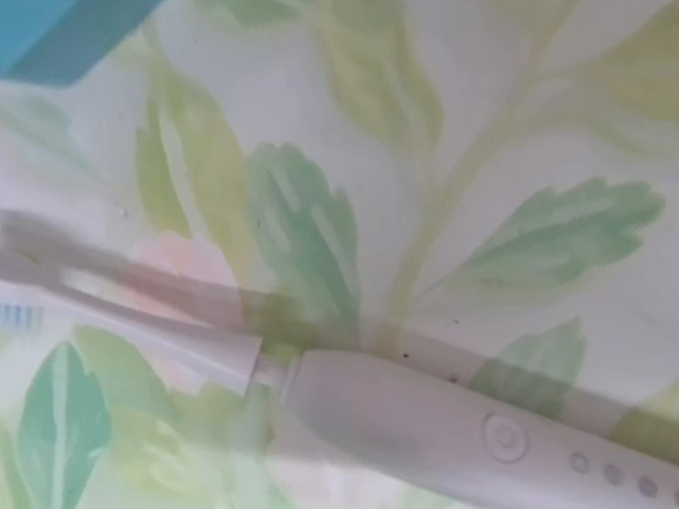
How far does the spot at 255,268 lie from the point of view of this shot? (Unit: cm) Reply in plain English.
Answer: It's 14.9cm away.
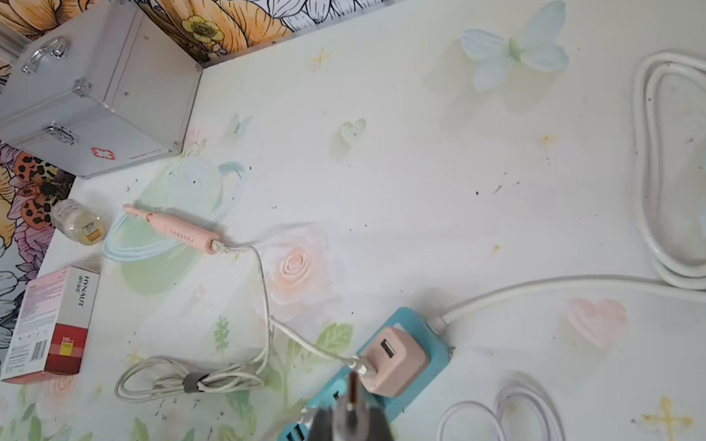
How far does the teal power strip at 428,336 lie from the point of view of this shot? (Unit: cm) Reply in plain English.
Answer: It's 33.8cm away.
